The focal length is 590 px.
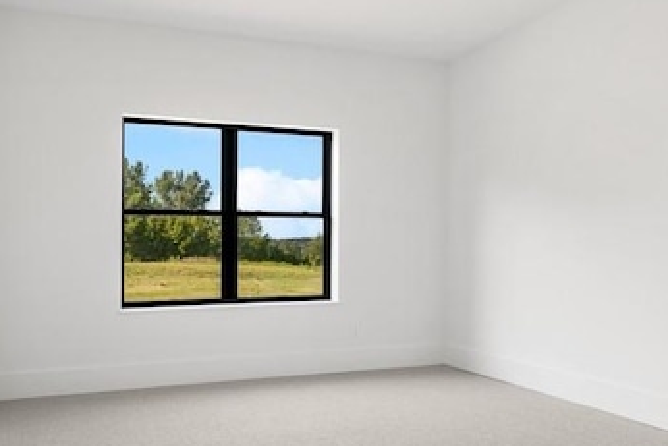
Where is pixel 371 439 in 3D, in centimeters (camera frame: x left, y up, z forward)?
(-19, -119, 328)

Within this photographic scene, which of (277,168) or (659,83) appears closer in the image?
(659,83)

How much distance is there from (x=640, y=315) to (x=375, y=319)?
6.58 feet

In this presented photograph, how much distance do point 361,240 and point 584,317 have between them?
1.78 meters

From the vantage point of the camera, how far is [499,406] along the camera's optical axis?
407 centimetres

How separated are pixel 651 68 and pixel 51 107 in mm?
3901

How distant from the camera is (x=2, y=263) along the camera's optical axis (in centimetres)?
385

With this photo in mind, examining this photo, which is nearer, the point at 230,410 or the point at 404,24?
the point at 230,410

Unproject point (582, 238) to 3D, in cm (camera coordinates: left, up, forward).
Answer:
(-165, -11, 427)

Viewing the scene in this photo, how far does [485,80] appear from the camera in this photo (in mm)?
5139

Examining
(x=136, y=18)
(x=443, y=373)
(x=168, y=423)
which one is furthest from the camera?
(x=443, y=373)

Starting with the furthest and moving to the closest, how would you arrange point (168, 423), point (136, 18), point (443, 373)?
point (443, 373) > point (136, 18) > point (168, 423)

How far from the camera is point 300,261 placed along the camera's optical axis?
5.11 m

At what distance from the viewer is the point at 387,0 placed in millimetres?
4168

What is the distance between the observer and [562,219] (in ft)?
14.5

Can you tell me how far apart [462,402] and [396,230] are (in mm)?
1682

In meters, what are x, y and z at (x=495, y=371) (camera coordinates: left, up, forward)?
(-1.26, -1.19, 4.91)

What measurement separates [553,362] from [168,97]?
3.42 metres

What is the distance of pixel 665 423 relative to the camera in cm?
370

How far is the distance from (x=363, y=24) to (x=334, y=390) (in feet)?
9.01

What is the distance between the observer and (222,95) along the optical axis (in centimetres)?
462

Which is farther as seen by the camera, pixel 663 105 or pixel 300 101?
pixel 300 101

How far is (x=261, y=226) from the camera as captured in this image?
16.2ft
